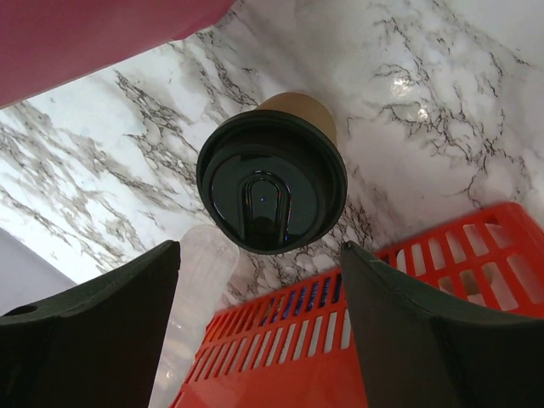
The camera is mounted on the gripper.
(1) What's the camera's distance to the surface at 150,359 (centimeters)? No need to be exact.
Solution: Maybe 11 cm.
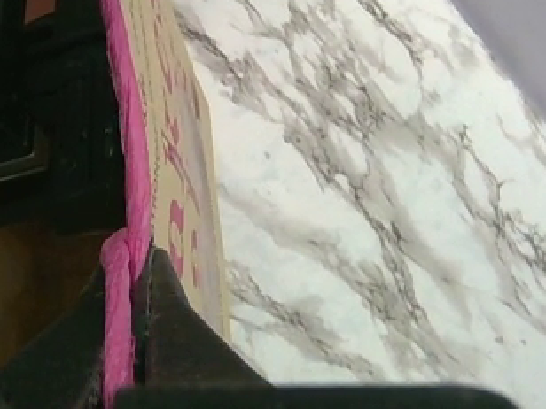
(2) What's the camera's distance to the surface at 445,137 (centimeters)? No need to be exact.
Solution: Maybe 57 cm.
